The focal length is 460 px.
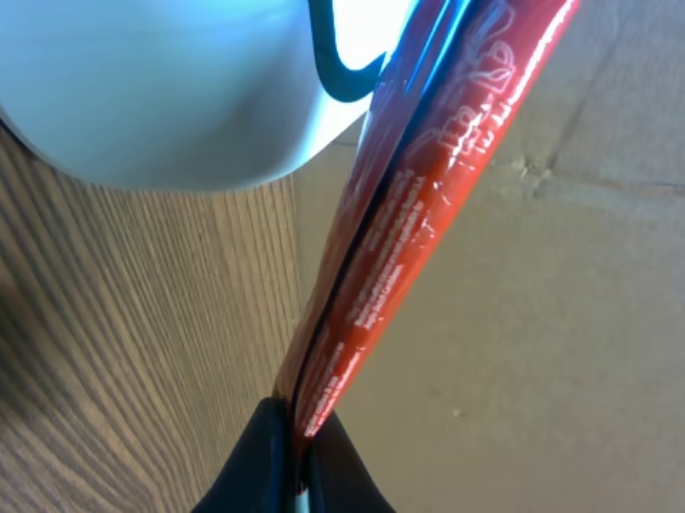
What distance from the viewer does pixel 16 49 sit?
0.073m

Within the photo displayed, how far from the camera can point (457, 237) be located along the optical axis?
0.246 meters

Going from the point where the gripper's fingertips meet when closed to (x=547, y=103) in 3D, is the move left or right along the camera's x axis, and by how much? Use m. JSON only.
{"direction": "right", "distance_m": 0.091}

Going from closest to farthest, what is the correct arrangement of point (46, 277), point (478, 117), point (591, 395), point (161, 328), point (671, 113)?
1. point (478, 117)
2. point (46, 277)
3. point (161, 328)
4. point (671, 113)
5. point (591, 395)

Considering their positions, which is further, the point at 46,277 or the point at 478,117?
the point at 46,277

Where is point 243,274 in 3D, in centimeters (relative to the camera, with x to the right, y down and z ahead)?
(-4.4, 0.8, 20.3)

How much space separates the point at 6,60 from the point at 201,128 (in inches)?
1.41

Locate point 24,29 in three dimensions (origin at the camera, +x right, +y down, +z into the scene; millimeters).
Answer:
(-52, -37, 71)

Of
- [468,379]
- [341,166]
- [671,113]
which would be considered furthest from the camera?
[468,379]

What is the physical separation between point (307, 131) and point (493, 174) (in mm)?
152

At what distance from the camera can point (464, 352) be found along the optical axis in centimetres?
29.3

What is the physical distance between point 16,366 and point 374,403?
11.38 inches

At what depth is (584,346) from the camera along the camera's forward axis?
26.0cm

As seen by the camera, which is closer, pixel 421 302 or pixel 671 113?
pixel 671 113

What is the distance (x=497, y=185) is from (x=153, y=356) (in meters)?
0.167

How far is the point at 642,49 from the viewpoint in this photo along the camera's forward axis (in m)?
0.174

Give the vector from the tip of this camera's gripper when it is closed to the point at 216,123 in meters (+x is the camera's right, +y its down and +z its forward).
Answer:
(-0.013, -0.058, -0.016)

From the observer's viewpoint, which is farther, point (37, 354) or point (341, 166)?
point (341, 166)

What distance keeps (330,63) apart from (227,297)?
5.14 inches

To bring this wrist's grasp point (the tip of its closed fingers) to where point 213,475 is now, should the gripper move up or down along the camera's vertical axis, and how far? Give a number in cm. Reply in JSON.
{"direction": "down", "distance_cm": 7.0}

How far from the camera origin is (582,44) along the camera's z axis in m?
0.179

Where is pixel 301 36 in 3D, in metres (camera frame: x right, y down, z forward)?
(-0.007, -0.037, 0.076)

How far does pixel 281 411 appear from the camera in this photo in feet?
0.280

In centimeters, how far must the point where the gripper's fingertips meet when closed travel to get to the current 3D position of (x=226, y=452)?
15.3

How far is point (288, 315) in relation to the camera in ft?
0.876

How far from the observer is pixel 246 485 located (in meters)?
0.060
